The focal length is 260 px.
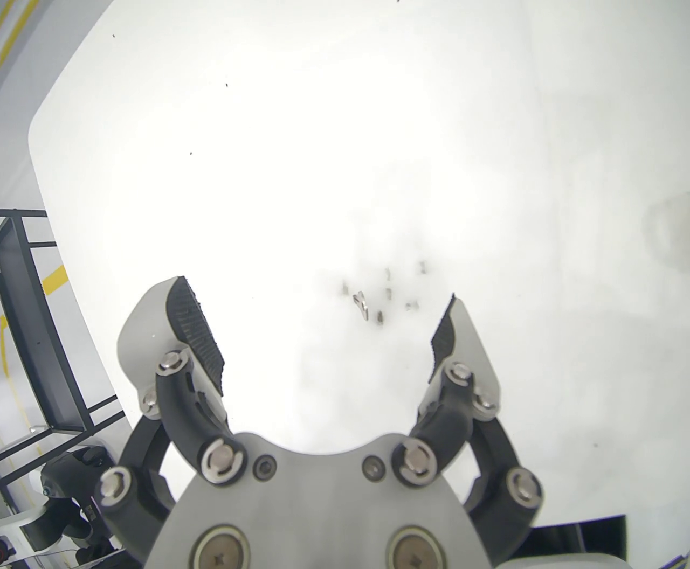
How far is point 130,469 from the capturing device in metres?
0.068

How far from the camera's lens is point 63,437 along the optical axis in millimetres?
869

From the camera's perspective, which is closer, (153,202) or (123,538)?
(123,538)

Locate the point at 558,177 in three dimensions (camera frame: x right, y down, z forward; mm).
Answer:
(136, -64, 141)

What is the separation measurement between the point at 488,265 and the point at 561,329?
0.196 ft

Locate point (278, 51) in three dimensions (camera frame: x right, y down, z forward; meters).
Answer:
(-0.035, -0.176, 0.183)

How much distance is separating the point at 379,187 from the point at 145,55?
264 mm

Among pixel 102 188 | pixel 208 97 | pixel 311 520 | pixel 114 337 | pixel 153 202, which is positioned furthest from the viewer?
pixel 114 337

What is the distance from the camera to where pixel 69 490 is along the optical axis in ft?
4.253

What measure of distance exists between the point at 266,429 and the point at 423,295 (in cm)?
19.6

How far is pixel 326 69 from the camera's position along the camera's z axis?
0.174m

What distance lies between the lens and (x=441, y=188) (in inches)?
6.46

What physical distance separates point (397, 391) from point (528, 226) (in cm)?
14.4

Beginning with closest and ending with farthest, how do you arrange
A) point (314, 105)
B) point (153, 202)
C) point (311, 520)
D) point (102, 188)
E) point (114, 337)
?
point (311, 520), point (314, 105), point (153, 202), point (102, 188), point (114, 337)

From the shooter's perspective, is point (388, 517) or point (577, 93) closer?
point (388, 517)

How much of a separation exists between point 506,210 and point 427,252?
0.171ft

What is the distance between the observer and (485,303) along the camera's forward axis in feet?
0.548

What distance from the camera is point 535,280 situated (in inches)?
6.10

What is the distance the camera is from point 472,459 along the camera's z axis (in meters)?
0.187

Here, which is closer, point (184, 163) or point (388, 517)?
point (388, 517)

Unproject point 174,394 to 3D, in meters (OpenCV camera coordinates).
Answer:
(-0.046, 0.032, 0.076)

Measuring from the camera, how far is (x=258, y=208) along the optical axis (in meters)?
0.211

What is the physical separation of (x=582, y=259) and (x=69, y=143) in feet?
1.669
